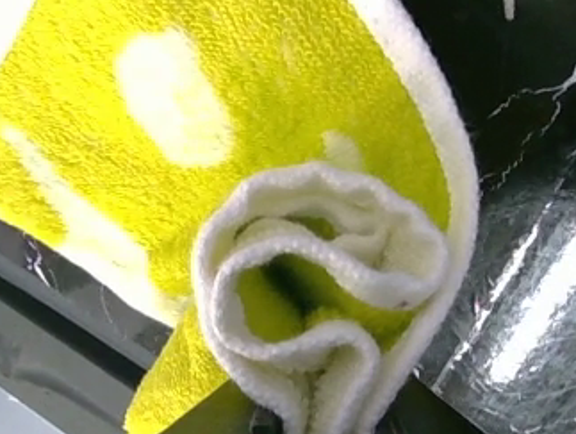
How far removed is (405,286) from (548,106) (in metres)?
0.041

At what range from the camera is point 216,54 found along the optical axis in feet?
0.441

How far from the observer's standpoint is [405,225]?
0.351 feet

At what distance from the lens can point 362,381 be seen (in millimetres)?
101

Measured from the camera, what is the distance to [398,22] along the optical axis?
106 millimetres

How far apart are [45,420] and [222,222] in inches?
14.50

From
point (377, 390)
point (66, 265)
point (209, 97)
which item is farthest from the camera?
point (66, 265)

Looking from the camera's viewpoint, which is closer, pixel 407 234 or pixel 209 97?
pixel 407 234

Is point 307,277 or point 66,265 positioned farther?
point 66,265

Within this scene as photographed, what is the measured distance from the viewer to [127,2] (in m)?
0.137

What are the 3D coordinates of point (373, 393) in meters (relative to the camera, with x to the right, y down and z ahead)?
(0.013, 0.026, 0.103)

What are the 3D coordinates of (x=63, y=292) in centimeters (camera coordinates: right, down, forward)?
(-9.2, 3.1, 29.3)

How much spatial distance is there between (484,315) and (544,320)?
0.014 meters

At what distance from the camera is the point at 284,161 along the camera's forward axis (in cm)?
14.1

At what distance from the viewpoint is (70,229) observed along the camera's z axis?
19.1 centimetres

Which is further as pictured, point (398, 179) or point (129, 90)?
point (129, 90)

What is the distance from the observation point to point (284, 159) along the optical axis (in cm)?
14.0

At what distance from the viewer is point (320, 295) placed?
0.117 m

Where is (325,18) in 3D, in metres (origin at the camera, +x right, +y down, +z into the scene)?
(0.006, -0.032, 0.115)

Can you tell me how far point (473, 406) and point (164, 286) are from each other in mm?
89

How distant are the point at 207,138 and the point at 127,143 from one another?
0.024m

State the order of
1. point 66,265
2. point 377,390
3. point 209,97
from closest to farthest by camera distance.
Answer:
point 377,390
point 209,97
point 66,265

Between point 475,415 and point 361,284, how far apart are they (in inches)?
3.86
